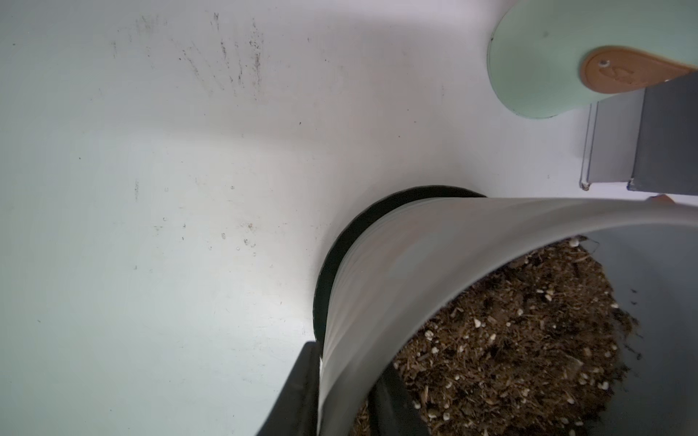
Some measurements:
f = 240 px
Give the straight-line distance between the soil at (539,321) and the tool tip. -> Around 6.4 in, I'd say.
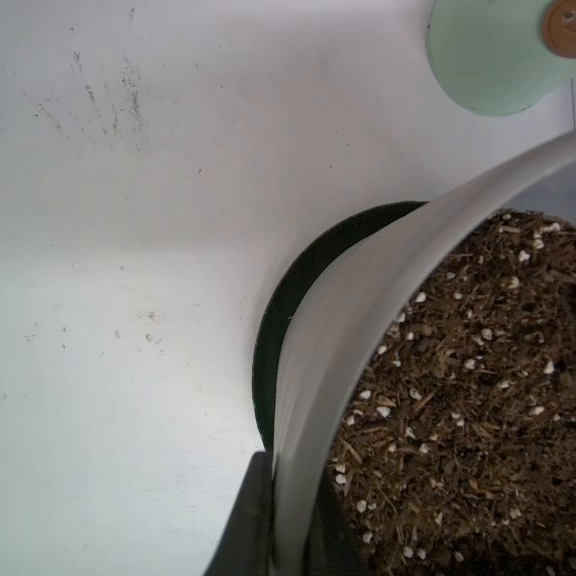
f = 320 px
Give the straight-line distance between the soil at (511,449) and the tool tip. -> Around 4.7 in, I'd say.
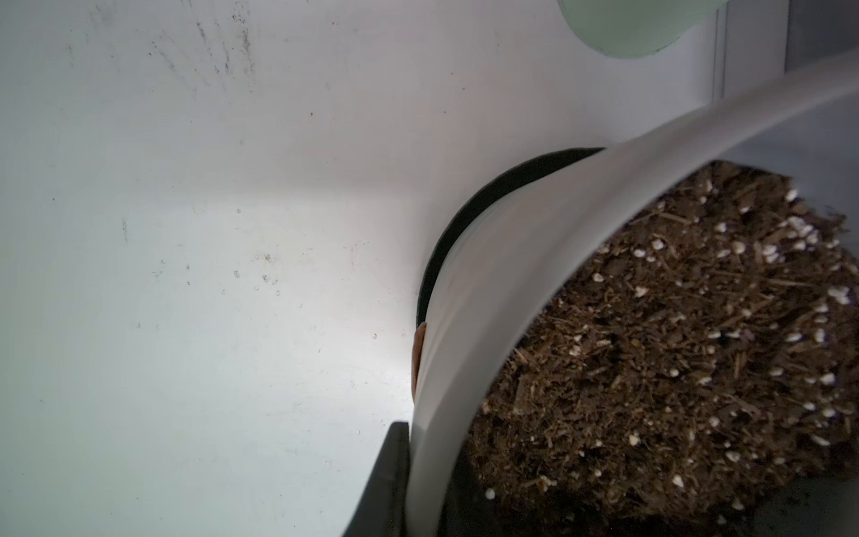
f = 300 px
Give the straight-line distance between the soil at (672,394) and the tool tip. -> Around 5.0 in, I'd say.
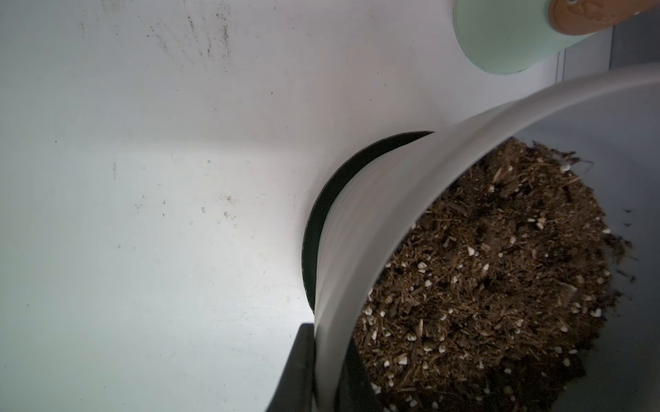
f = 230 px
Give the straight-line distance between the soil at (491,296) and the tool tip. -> Around 5.0 in, I'd say.
